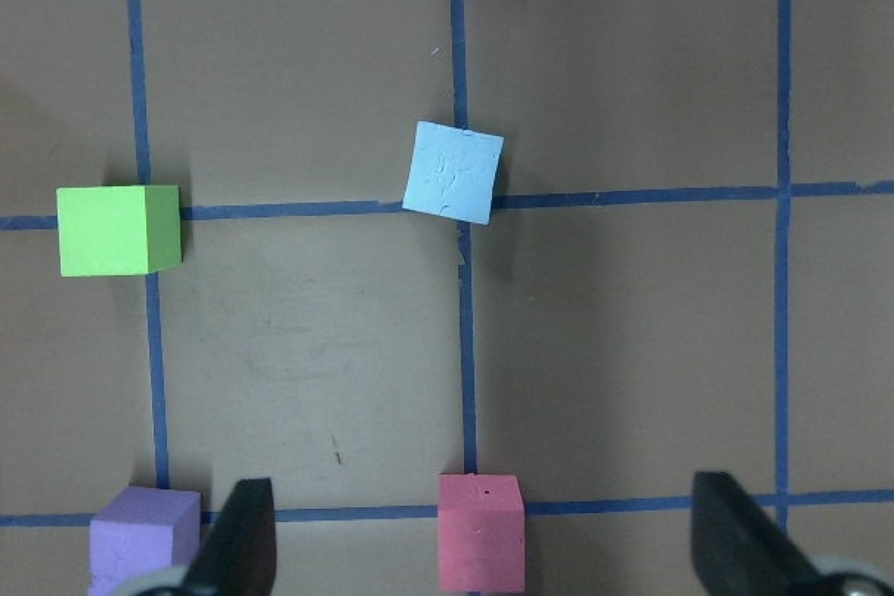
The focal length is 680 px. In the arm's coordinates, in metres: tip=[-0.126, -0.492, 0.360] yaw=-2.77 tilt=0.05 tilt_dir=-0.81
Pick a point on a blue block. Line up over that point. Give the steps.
Blue block: pixel (452, 175)
Going straight down, the gripper lands at: (451, 289)
Error right in the picture ≈ 0.001 m
Error up in the picture ≈ 0.085 m
Picture right, in the arm's axes = (cos(yaw), sin(yaw)) = (cos(-2.77), sin(-2.77)) = (-0.932, -0.363)
Picture up, in the arm's axes = (-sin(yaw), cos(yaw)) = (0.363, -0.932)
Move = error right × picture right + error up × picture up = 0.001 × (-0.932, -0.363) + 0.085 × (0.363, -0.932) = (0.030, -0.080) m
New position = tip + move = (-0.126, -0.492) + (0.030, -0.080) = (-0.096, -0.572) m
Distance to move = √(0.030² + (-0.080)²) = 0.085 m
Lined up before the move (within 0.02 m)? 0.085 ≥ 0.02, so no
